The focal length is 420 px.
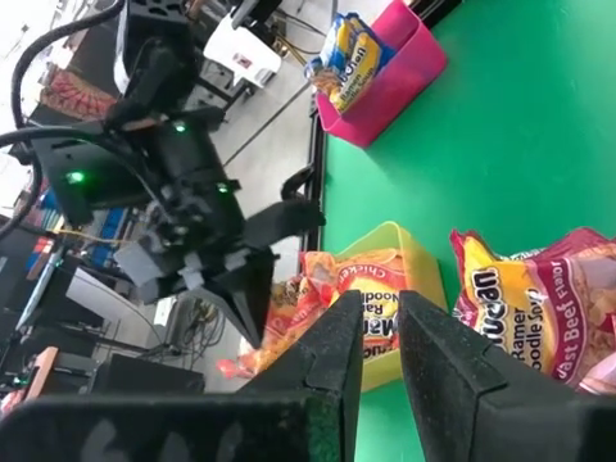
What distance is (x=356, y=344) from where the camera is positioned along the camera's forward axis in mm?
78

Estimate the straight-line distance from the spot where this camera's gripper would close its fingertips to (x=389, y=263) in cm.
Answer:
25.6

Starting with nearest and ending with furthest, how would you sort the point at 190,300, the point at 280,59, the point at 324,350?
the point at 324,350 → the point at 190,300 → the point at 280,59

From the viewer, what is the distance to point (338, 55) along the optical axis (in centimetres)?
53.2

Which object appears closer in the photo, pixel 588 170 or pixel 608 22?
pixel 588 170

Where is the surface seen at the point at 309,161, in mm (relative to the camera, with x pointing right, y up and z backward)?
(5, 115, -692)

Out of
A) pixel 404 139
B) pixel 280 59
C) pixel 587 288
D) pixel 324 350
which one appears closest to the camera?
pixel 324 350

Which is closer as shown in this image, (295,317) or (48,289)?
(295,317)

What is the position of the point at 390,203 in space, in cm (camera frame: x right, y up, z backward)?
(10.3, 3.4, -50.7)

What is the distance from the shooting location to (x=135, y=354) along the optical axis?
313.4 centimetres

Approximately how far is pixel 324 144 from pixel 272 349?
435mm

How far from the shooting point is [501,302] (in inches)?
8.50

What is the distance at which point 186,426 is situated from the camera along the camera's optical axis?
1.44 inches

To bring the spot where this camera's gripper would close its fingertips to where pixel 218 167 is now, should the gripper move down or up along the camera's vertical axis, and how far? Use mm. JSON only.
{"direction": "up", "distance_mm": 74}

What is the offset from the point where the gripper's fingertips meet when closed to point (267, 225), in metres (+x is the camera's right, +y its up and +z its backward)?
(-0.048, 0.024, -0.197)

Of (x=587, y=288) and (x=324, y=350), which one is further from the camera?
(x=587, y=288)

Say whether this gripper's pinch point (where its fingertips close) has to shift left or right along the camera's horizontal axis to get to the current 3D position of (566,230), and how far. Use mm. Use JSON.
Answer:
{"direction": "right", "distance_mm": 186}

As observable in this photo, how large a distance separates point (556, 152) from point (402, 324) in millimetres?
333

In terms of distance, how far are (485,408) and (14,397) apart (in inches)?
122.18

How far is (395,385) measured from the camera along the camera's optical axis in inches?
15.31

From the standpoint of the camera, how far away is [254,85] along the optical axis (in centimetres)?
435.2

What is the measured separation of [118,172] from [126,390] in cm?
233.9

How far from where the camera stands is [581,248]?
0.204 metres

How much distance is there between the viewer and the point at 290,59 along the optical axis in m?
3.867

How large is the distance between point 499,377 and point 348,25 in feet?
1.770

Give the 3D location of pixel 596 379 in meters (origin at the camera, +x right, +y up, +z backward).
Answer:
(0.139, -0.072, -0.187)
